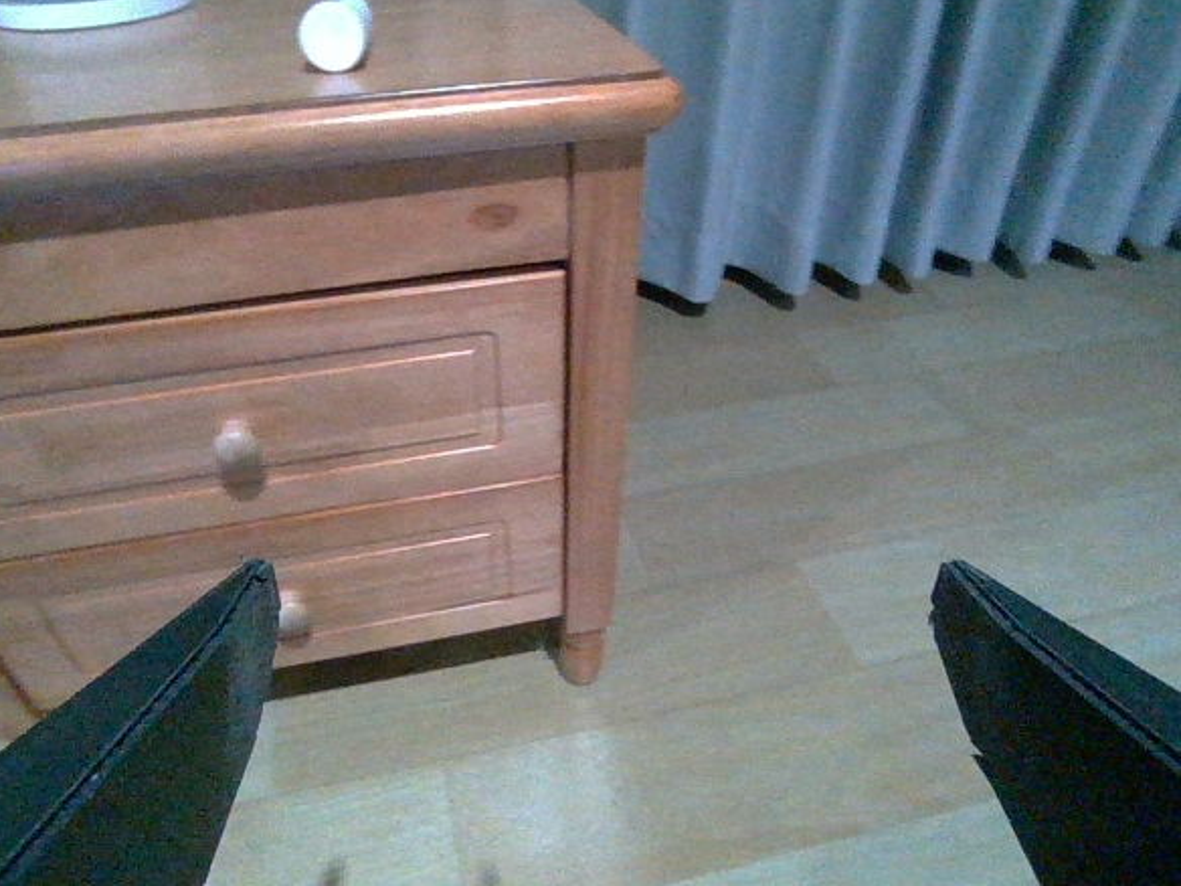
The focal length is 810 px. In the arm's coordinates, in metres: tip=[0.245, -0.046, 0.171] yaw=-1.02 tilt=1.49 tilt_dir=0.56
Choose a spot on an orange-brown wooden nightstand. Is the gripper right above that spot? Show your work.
Orange-brown wooden nightstand: pixel (605, 320)
Spot straight below the gripper: below the picture
Error right in the picture: about 0.022 m
Error up in the picture: about 0.329 m
Picture right, in the arm's axes = (cos(yaw), sin(yaw)) = (cos(-1.02), sin(-1.02)) = (0.523, -0.852)
Picture up, in the arm's axes = (-sin(yaw), cos(yaw)) = (0.852, 0.523)
Move = error right * picture right + error up * picture up = 0.022 * (0.523, -0.852) + 0.329 * (0.852, 0.523) = (0.292, 0.153) m
Target = tip + move = (0.245, -0.046) + (0.292, 0.153) = (0.537, 0.107) m
Distance to move = sqrt(0.292^2 + 0.153^2) = 0.330 m
Lined up (within 0.02 m)? 0.330 >= 0.02, so no
